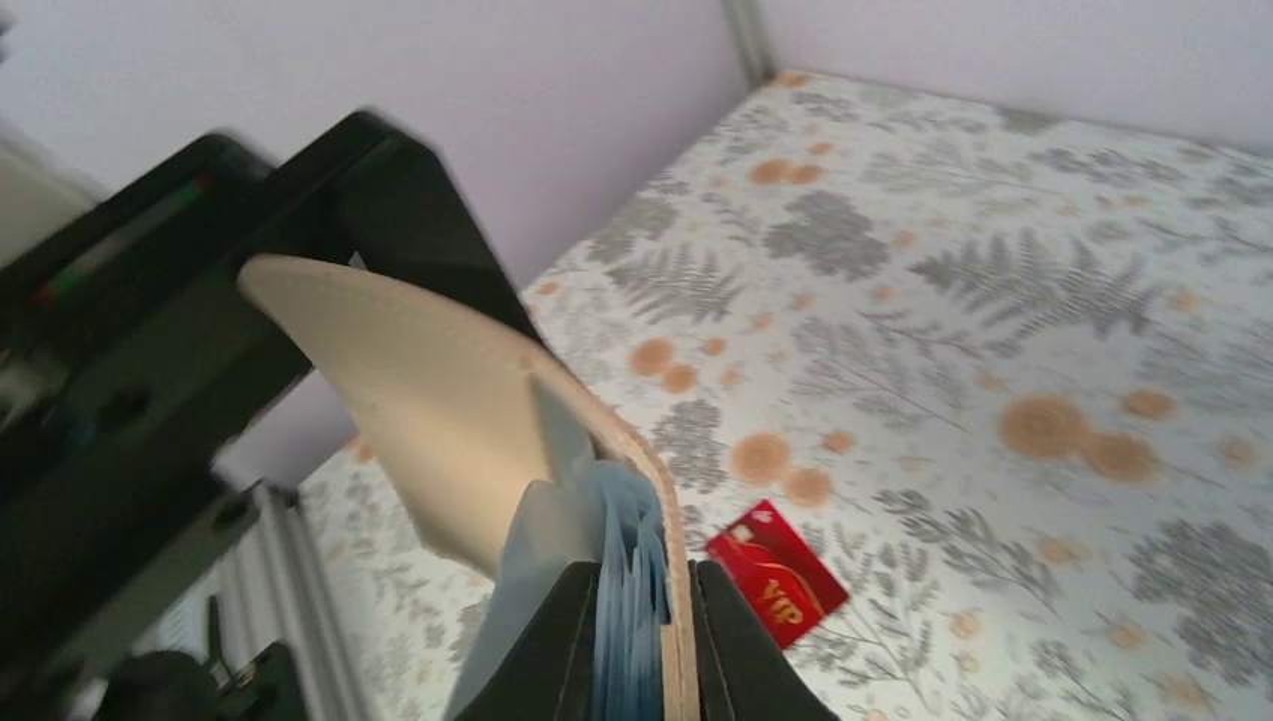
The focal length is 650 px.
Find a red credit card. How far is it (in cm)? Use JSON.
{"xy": [793, 592], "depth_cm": 38.3}
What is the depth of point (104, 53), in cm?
45.6
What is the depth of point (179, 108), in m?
0.493
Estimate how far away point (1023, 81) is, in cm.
54.0
